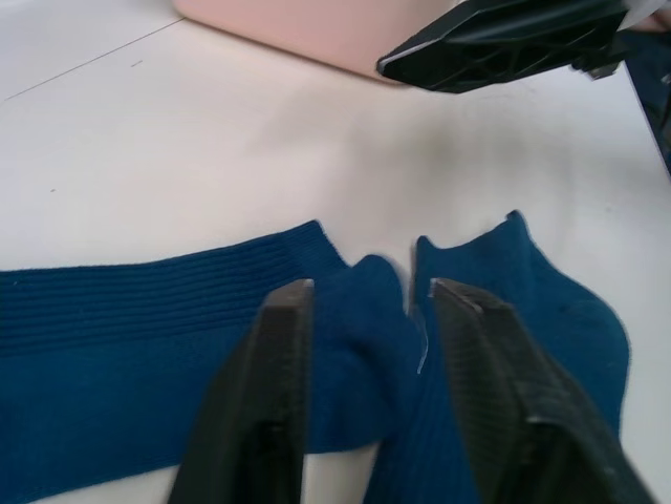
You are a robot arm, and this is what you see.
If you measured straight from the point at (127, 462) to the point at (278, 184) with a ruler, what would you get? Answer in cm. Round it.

~14 cm

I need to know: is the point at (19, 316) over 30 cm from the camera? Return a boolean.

False

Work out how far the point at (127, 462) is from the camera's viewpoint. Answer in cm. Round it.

Around 11 cm.

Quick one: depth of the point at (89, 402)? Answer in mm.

Somewhere near 121 mm.

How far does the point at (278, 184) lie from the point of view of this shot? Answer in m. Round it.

I'd estimate 0.21 m.

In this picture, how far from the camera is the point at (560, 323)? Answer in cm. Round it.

Estimated at 17 cm.

